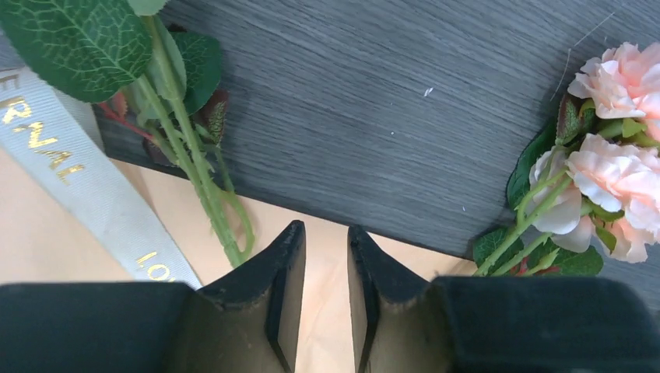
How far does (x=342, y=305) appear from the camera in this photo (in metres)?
0.203

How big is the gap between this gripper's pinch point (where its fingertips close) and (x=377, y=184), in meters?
0.049

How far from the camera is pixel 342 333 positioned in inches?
8.25

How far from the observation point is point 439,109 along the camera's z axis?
178 millimetres

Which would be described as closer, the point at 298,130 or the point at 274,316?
the point at 274,316

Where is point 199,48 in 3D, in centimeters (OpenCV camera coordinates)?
(-5.4, -5.8, 13.8)

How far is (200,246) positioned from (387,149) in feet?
0.355

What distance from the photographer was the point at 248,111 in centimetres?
15.5

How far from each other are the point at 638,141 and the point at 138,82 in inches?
8.98

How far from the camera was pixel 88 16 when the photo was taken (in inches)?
3.74

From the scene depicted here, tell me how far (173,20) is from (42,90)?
56 mm

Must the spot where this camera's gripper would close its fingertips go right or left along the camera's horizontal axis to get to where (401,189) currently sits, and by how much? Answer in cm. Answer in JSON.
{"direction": "right", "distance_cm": 4.2}

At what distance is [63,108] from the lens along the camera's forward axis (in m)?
0.112

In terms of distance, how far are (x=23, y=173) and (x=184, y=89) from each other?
0.082 m

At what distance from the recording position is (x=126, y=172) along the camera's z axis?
149mm

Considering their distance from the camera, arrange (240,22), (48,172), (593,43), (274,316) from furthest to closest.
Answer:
(593,43) → (240,22) → (48,172) → (274,316)

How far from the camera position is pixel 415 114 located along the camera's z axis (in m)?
0.175

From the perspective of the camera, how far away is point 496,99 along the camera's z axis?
7.24 inches

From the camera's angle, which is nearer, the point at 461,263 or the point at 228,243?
the point at 228,243

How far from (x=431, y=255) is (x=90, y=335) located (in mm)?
196

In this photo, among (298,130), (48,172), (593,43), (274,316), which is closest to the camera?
(274,316)

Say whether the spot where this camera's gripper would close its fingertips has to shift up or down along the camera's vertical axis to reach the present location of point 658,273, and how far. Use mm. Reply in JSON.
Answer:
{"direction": "down", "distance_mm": 50}

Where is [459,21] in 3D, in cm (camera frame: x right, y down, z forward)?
(6.4, -8.3, 16.5)

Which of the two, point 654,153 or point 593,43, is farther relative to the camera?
point 593,43

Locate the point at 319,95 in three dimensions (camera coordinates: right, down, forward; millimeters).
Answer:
(-5, -45, 161)

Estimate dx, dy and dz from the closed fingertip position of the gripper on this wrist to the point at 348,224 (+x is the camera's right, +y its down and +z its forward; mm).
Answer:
(13, 2, 38)

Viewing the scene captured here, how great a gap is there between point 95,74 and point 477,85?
0.562 ft
